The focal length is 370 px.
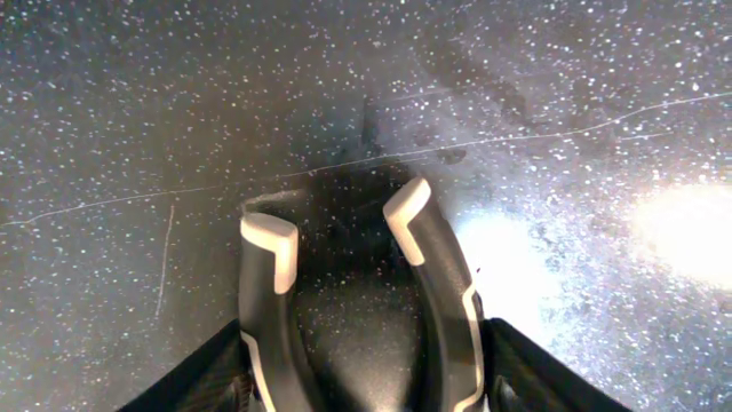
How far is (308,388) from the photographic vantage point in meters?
0.087

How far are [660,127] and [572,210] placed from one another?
3.0 cm

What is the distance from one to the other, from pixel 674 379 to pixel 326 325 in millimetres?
100

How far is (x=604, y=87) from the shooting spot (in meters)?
0.090

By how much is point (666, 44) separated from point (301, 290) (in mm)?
108

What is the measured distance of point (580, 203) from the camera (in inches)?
3.73

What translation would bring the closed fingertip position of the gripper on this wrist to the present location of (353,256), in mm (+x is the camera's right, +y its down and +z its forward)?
(-1, -23, -3)

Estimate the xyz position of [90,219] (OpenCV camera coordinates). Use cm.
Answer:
(-6.4, 0.3, 8.8)

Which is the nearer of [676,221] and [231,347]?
[231,347]

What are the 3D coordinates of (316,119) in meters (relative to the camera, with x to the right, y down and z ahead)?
(-0.010, -0.021, 0.087)

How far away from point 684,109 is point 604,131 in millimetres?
21

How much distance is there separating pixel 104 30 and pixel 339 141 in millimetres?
57

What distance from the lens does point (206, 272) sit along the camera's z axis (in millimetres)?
92

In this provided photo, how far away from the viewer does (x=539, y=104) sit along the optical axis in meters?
0.090

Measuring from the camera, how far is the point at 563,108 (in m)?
0.090

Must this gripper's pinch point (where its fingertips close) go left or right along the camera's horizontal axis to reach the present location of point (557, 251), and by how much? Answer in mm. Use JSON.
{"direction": "right", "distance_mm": 52}

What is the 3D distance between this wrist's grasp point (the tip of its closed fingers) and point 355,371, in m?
0.008

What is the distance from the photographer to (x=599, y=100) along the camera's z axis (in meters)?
0.091

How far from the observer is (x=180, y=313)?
93 mm

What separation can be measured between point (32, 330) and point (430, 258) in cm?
9.9

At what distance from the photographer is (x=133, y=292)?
92mm

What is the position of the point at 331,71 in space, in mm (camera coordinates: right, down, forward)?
(-6, -31, 86)
